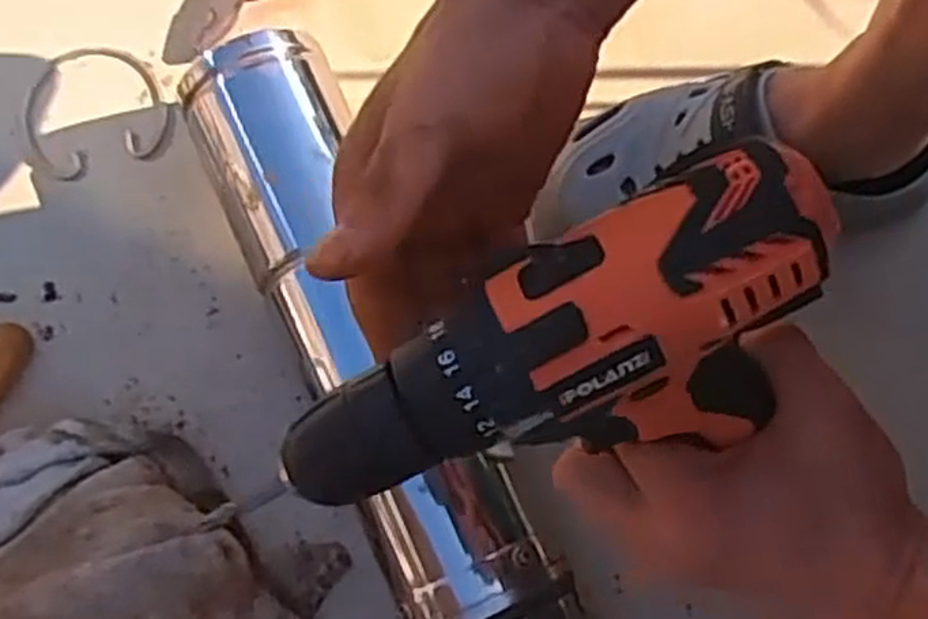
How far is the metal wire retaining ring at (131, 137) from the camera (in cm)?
62.3
